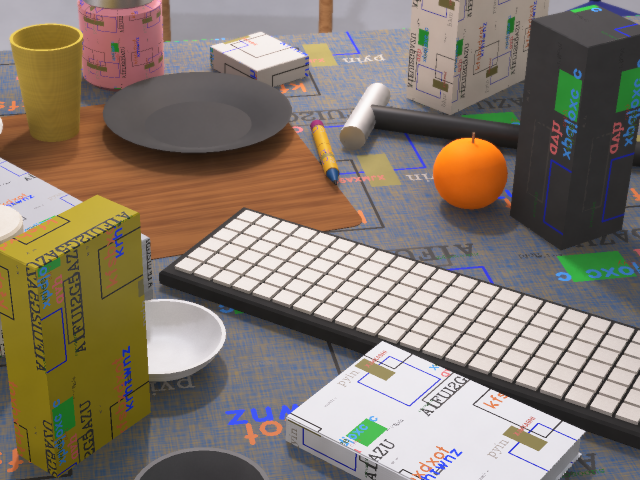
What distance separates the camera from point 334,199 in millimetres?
1227

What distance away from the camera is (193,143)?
1311mm

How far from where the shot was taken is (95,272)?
0.847m

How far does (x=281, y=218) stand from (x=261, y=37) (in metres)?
0.371

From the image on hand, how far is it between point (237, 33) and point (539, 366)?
99.23 inches

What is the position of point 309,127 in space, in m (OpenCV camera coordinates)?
(-0.011, -0.117, 1.359)

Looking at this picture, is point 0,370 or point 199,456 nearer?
point 199,456

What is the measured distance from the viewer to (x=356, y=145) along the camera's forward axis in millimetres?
1313

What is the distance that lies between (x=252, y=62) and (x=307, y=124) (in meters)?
0.118

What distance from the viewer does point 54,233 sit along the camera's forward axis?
837mm

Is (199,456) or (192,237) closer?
(199,456)

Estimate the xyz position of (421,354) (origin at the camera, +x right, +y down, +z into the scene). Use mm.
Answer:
(77, 87, 993)

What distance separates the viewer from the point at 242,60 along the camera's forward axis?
56.62 inches

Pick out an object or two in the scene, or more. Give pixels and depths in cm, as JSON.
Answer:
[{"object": "keyboard", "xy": [422, 317], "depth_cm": 103.1}]

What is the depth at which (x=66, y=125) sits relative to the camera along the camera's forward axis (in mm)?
1311

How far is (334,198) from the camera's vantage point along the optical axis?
48.35 inches

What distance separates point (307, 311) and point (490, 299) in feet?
0.492

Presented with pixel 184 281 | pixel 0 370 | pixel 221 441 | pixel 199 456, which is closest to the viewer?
pixel 199 456
